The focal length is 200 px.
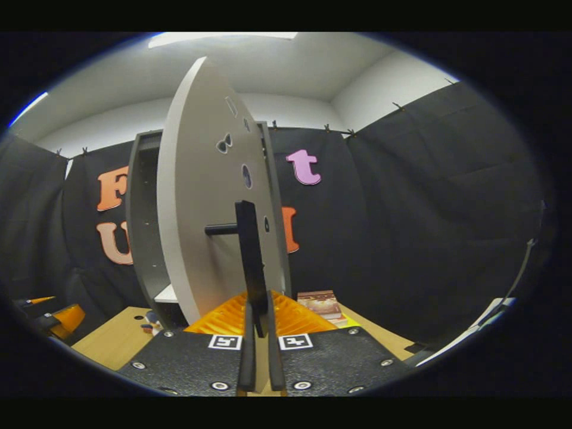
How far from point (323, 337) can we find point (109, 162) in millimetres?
1306

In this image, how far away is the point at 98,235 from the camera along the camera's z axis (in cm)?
66.5

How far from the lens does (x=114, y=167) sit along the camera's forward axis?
2.394 feet

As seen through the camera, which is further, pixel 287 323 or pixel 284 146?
pixel 284 146

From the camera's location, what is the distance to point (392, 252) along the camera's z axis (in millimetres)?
978

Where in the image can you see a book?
[319,302]

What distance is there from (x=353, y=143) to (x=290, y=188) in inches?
25.29

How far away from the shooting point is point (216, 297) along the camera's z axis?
0.115 metres

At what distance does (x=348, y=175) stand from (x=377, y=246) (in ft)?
1.754

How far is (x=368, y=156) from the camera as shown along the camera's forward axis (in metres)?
1.110

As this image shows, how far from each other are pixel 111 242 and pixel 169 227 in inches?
41.70

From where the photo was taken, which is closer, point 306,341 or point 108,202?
point 306,341

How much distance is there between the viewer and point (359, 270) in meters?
1.071

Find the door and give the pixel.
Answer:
(200, 226)

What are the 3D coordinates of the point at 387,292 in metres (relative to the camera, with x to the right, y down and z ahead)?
(0.649, 0.528, 0.970)

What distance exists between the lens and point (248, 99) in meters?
1.704

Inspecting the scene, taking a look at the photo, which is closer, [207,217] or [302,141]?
[207,217]

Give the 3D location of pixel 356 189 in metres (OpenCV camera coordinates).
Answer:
(0.456, -0.179, 1.153)

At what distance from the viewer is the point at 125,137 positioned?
107.1cm
